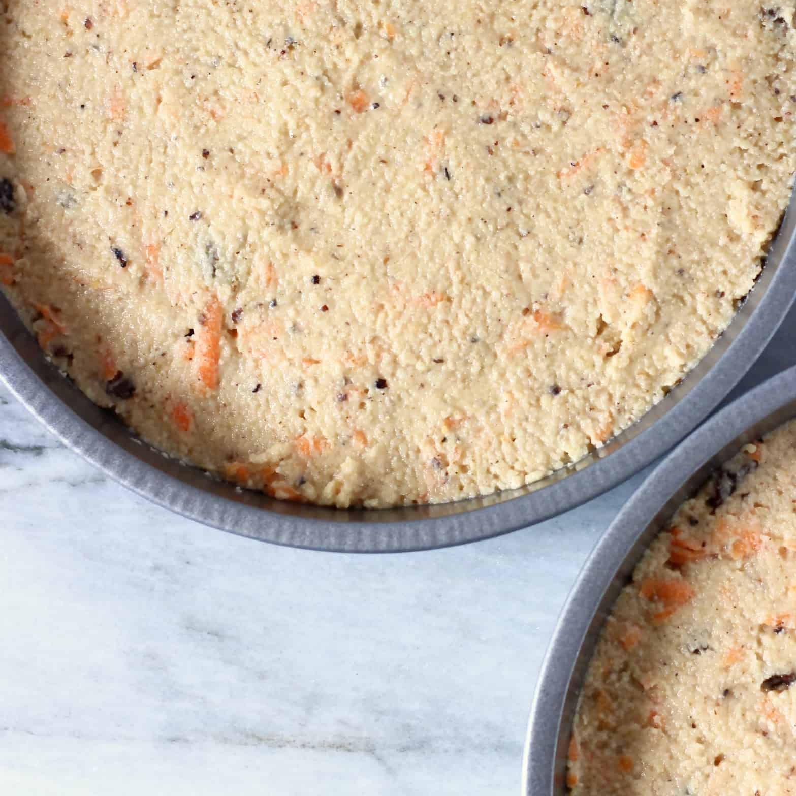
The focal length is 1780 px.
The real-world width of the shredded carrot piece at (208, 345) is close to 0.2 in.
A ruler laid along the shredded carrot piece at (208, 345) would read about 0.9 in.
The range from the camera to the shredded carrot piece at (208, 345) is 17.0 in.
